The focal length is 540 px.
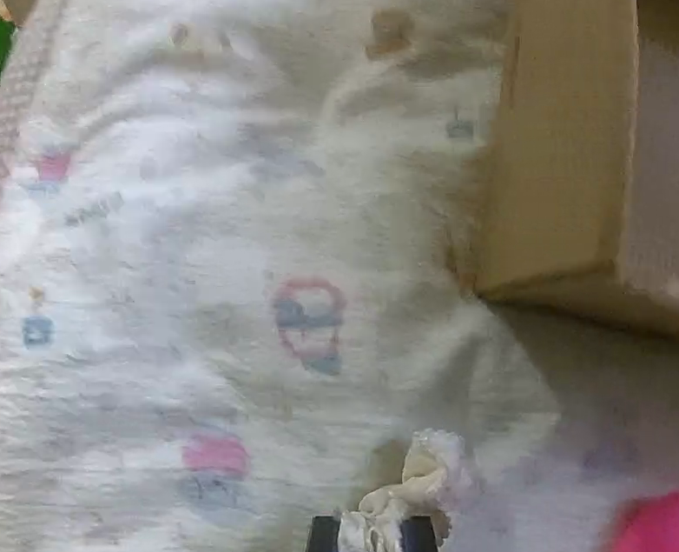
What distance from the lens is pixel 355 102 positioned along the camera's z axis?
202 mm

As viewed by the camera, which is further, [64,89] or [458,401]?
[64,89]

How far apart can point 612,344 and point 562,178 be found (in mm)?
77

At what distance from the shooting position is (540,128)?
132 mm

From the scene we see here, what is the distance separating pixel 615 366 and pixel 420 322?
67mm

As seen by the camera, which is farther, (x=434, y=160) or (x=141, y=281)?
(x=434, y=160)

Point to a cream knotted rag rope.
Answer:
(394, 530)

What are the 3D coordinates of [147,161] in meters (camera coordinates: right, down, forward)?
(-0.065, -0.041, 0.174)

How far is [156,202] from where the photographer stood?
6.40 inches

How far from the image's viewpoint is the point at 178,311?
154 mm

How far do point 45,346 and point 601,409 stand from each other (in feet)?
0.564

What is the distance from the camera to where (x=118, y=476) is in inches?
5.48

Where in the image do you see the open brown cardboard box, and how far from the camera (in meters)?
(559, 88), 0.120 meters

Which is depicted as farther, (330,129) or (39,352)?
(330,129)

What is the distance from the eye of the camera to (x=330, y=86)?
0.206 metres

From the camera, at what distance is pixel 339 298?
153mm

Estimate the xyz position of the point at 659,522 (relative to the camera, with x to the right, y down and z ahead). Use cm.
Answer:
(9.5, 6.8, 12.5)

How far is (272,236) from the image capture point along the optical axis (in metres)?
0.164

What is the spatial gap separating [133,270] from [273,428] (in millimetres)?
64
